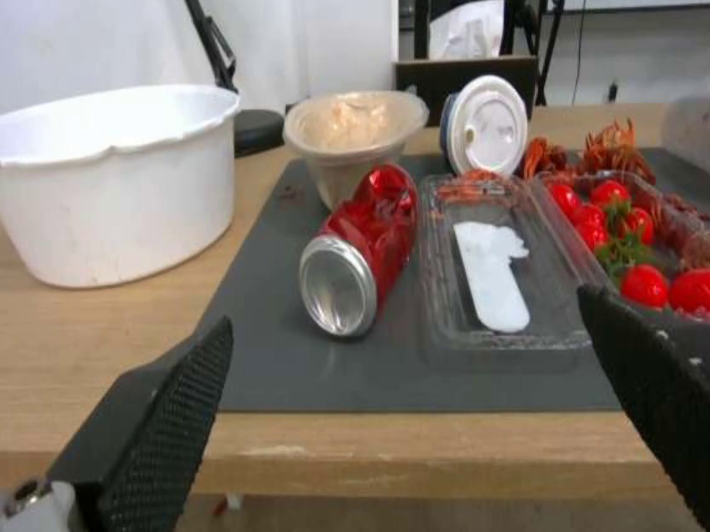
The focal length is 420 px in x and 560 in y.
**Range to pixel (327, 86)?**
about 74.9 centimeters

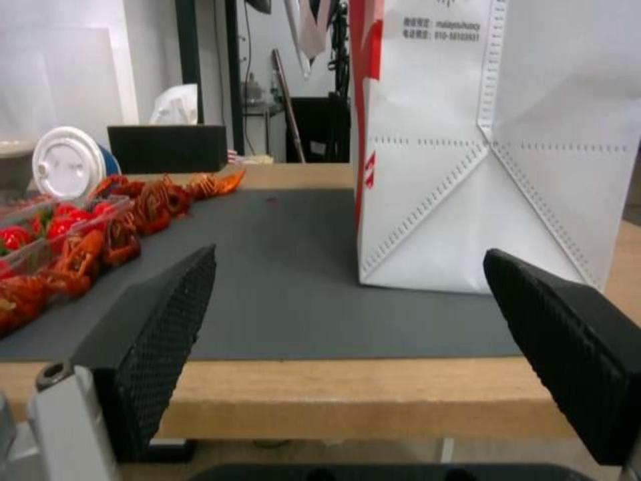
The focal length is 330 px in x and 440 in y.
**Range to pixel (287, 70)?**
about 266.7 centimeters

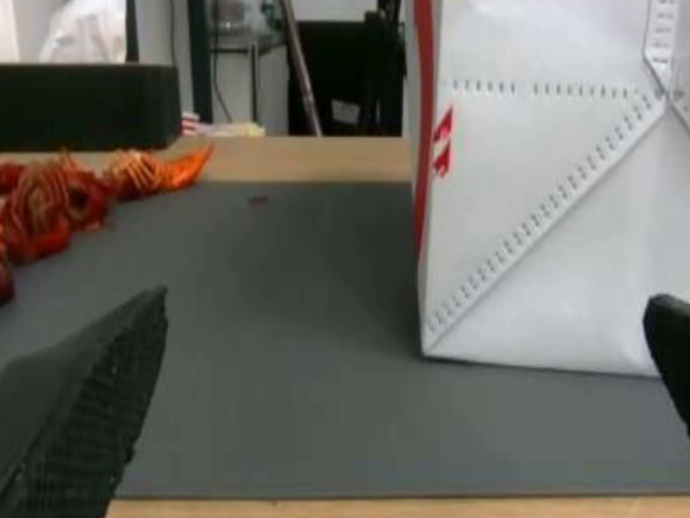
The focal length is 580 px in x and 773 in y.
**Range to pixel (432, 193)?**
about 25.2 centimeters

